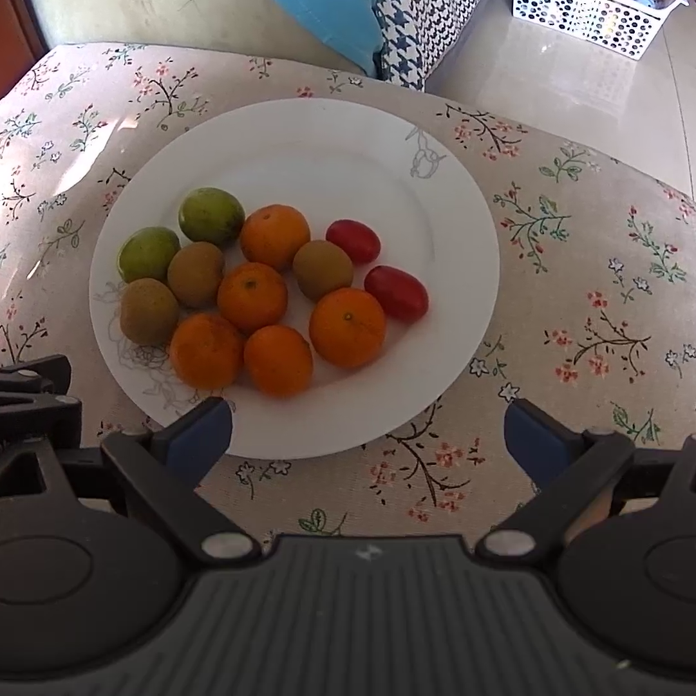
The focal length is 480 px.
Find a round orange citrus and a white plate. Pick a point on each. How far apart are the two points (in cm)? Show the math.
Round orange citrus: at (347, 319), depth: about 19.1 cm
White plate: at (336, 159), depth: about 26.2 cm
Difference across the image: about 8.5 cm
Depth difference = 26.2 - 19.1 = 7.1 cm
Straight-line distance = sqrt(difference across the image^2 + depth difference^2) = sqrt(8.5^2 + 7.1^2) = 11.1 cm
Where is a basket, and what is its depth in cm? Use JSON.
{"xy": [586, 11], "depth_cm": 88.3}
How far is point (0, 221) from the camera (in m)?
0.252
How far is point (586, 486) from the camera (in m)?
0.068
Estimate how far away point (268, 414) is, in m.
0.192
